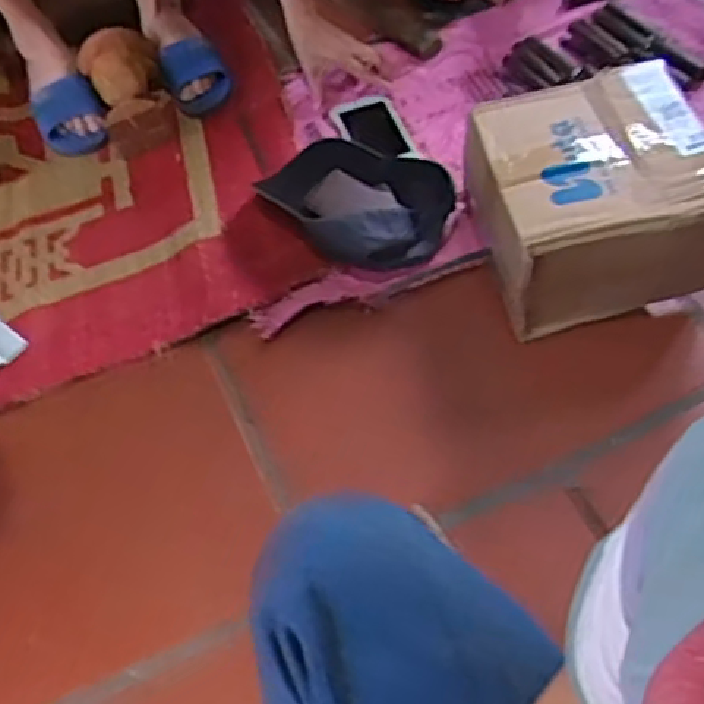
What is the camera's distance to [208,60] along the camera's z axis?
121.1cm

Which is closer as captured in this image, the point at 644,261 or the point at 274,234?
the point at 644,261

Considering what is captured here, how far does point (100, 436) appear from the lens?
91.5 cm

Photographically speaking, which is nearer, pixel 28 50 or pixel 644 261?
pixel 644 261

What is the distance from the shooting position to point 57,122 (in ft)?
3.981

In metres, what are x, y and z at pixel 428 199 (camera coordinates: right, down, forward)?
(0.090, -0.179, 1.015)

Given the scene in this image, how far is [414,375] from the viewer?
3.121 ft

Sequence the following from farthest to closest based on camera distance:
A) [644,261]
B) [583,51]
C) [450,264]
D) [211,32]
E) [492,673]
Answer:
[211,32]
[583,51]
[450,264]
[644,261]
[492,673]

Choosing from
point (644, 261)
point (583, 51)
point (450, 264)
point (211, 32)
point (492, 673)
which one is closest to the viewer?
point (492, 673)

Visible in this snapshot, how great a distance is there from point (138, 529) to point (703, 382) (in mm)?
611

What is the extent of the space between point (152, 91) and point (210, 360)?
0.451m

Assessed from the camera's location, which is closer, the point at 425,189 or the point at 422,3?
the point at 425,189

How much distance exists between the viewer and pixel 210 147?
3.807 feet

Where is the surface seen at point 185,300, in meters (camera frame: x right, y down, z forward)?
(-0.198, -0.061, 1.024)

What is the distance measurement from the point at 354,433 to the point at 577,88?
440 mm

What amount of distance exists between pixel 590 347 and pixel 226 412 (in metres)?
0.407

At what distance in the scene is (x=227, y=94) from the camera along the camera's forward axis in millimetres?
1193

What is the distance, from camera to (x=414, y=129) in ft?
3.847

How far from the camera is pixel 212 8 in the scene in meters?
1.314

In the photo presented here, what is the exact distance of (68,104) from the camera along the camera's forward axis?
3.918ft

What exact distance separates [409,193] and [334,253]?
0.125m

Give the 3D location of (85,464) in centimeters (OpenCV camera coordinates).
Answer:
(-27.8, 11.8, 90.1)

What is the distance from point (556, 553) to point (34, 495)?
52.3 cm
